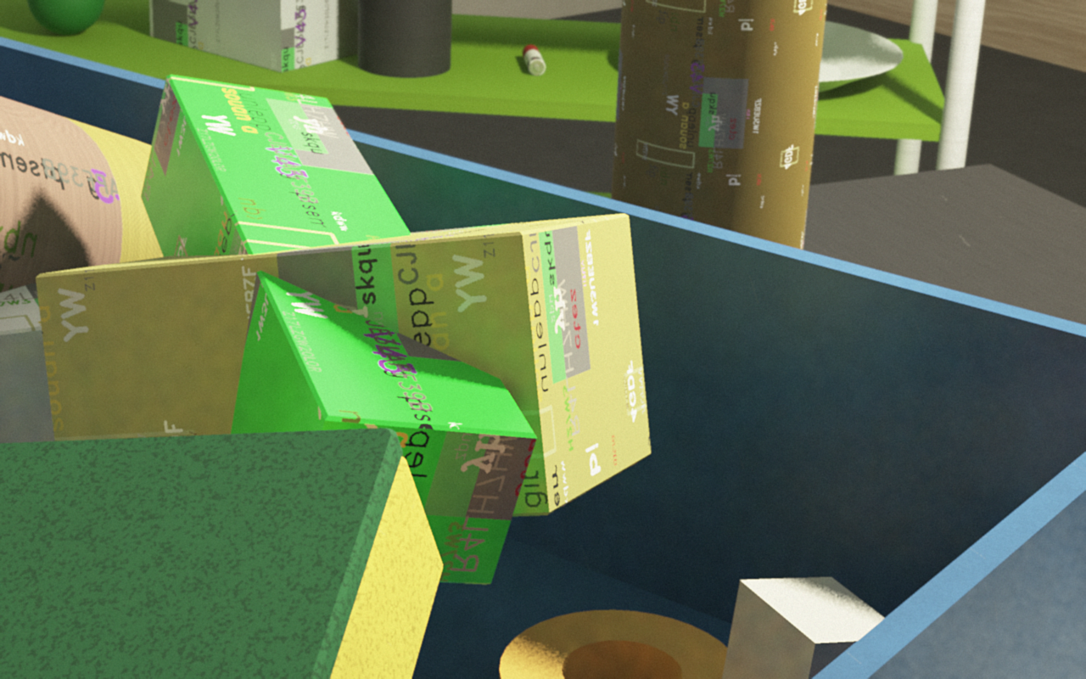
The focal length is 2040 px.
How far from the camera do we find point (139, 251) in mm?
620

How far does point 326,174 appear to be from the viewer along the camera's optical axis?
547 mm

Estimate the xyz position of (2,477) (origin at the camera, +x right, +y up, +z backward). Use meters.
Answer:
(-0.106, -0.027, -0.399)

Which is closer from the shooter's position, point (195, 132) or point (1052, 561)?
point (1052, 561)

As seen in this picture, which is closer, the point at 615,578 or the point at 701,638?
the point at 701,638

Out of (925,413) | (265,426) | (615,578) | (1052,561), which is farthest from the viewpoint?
(615,578)

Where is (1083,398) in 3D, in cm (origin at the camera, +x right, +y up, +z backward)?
(13.6, -1.5, -51.3)

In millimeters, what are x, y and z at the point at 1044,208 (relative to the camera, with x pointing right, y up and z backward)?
(244, 64, -992)

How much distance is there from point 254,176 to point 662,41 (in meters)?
0.25

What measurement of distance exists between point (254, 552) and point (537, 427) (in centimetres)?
10.9

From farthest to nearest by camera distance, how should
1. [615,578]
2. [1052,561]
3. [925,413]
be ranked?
[615,578], [925,413], [1052,561]

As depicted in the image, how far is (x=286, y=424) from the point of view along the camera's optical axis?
448 millimetres

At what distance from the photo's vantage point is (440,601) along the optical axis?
60.7 centimetres

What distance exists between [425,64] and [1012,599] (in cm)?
133.8

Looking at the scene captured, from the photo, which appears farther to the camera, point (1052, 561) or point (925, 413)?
point (925, 413)

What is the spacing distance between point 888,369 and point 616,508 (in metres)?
0.11

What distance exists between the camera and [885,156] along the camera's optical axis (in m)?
3.33

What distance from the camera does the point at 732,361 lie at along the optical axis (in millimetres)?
574

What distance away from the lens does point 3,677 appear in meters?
0.36

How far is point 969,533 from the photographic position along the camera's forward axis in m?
0.54

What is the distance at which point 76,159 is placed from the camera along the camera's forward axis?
1.987 feet

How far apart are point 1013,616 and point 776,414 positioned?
0.17 metres

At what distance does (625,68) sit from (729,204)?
0.06 m
